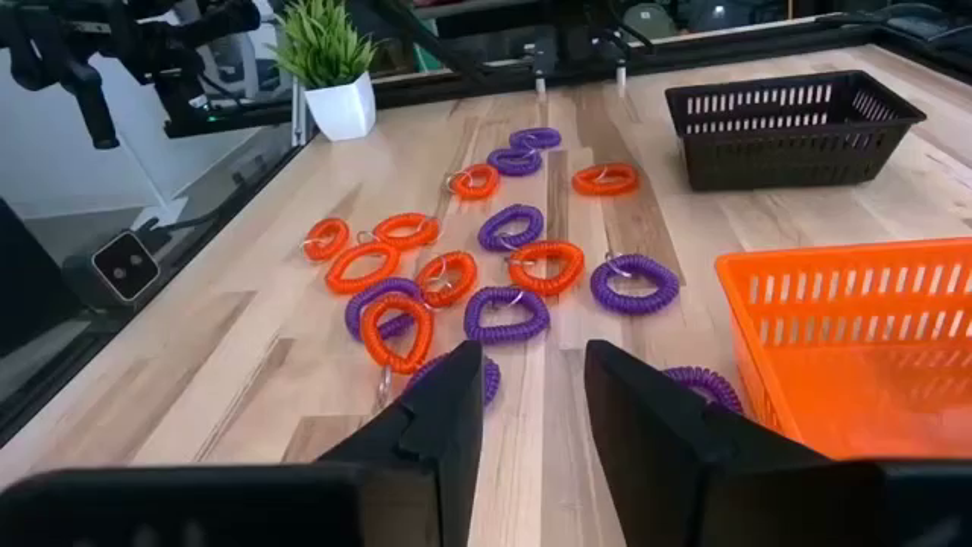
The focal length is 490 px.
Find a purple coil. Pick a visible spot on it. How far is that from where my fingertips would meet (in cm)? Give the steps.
Where the fingertips would meet: at (542, 358), depth: about 10.9 cm
Purple coil: at (494, 295), depth: about 31.9 cm
Ahead = object depth - fingertip depth = 31.9 - 10.9 = 21.0 cm
Right of the fingertips: about -1.1 cm
Down from the fingertips: about -0.5 cm
Distance = sqrt(ahead^2 + right^2 + down^2) = sqrt(21.0^2 + (-1.1)^2 + (-0.5)^2) = 21.0 cm
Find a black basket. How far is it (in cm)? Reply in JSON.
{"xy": [808, 129], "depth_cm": 33.9}
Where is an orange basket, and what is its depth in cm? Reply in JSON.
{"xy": [852, 313], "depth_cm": 23.7}
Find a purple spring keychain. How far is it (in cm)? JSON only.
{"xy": [497, 242], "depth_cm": 37.2}
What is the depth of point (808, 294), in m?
0.235
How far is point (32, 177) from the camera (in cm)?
291.9
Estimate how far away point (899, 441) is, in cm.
20.6
